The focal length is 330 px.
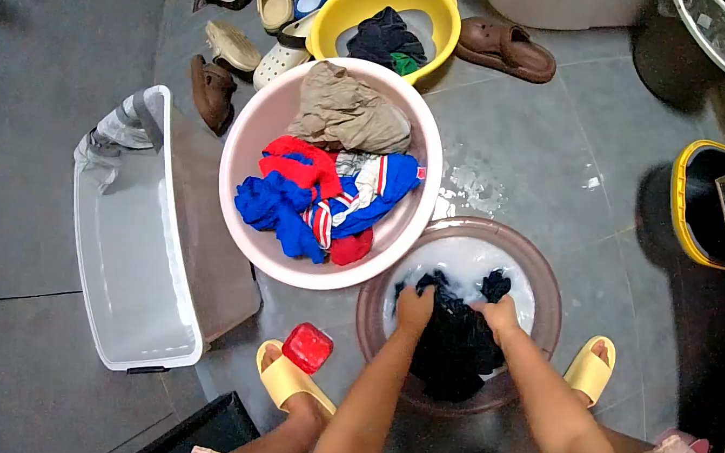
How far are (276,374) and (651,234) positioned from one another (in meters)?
0.87

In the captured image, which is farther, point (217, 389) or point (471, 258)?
point (217, 389)

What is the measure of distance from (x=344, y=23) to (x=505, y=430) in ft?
2.99

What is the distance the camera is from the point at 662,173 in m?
0.52

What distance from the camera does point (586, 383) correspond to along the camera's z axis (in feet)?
1.60

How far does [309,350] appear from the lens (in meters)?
0.66

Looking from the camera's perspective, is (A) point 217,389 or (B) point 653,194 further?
(A) point 217,389

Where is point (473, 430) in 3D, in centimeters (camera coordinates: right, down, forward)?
(18.3, 37.2, 49.4)

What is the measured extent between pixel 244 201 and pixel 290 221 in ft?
0.33

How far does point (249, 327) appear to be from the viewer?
0.70 meters

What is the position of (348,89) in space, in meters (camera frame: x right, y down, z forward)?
(-0.030, -0.227, 0.524)

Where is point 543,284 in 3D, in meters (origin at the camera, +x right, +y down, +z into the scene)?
(0.297, 0.099, 0.487)

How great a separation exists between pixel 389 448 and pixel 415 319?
255 mm

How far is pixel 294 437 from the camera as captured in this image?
0.51 m

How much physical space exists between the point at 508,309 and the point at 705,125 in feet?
2.43

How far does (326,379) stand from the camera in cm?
67.5

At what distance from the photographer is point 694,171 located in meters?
0.53

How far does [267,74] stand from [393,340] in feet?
1.92

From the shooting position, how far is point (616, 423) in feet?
1.63

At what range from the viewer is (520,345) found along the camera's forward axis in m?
0.41
